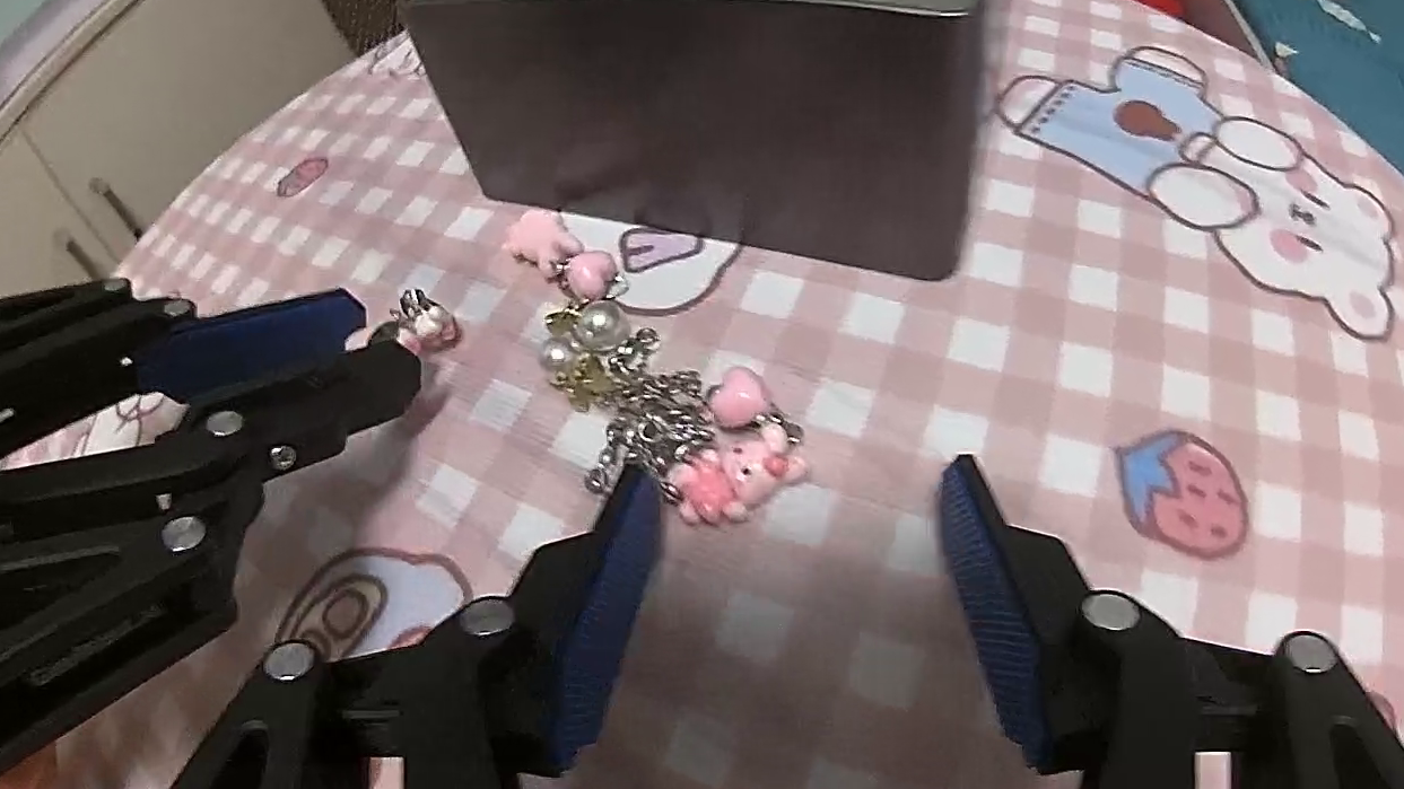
**How long is the pink pig charm @ [726, 482] physically?**
It's 25 mm long.

**I need the width of the pink pig charm @ [726, 482].**
I'd estimate 13 mm.

**Depth reading at the pink pig charm @ [726, 482]?**
About 131 mm.

